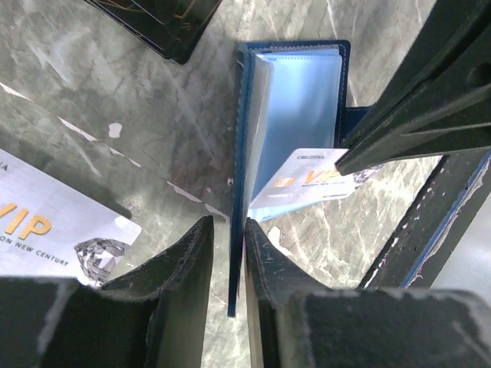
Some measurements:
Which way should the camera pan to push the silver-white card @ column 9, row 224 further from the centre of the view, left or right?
Right.
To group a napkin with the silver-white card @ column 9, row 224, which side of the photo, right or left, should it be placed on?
Left.
